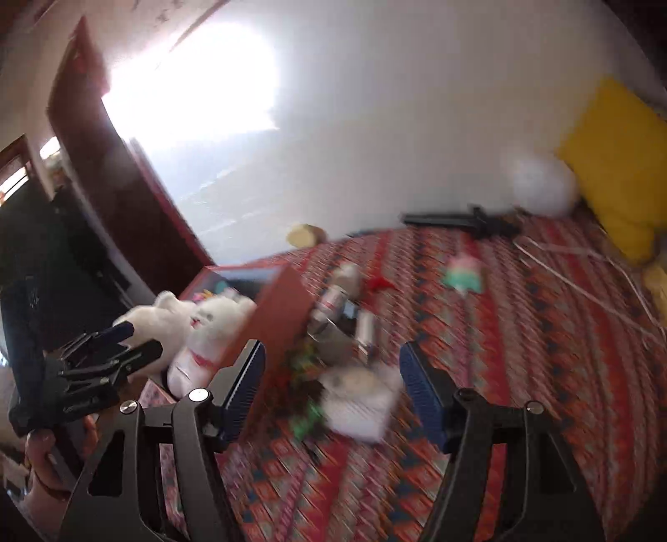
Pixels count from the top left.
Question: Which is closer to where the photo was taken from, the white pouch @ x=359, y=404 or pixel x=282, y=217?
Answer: the white pouch @ x=359, y=404

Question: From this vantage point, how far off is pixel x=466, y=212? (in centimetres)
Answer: approx. 56.2 cm

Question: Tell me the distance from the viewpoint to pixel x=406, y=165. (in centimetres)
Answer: approx. 54.0 cm

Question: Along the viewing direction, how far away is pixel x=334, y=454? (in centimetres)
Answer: approx. 27.9 cm

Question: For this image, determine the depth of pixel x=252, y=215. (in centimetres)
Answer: approx. 79.1 cm

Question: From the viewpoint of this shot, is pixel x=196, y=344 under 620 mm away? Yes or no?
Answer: yes

